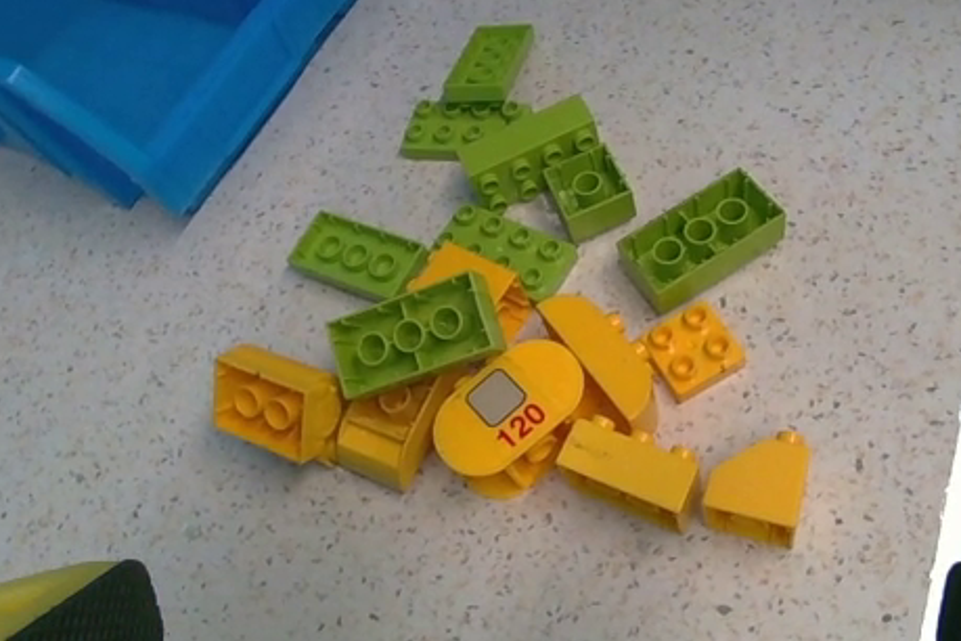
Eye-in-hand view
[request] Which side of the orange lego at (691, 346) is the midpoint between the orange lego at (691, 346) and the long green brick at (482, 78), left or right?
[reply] left
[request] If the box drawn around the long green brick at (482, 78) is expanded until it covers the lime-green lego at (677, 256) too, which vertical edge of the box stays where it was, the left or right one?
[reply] left
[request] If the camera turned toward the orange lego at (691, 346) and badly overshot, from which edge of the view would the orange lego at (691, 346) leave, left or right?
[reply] left
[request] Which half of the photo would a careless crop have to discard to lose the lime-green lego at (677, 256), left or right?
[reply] right
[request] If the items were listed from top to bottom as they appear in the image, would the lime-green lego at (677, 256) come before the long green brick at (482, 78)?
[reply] no
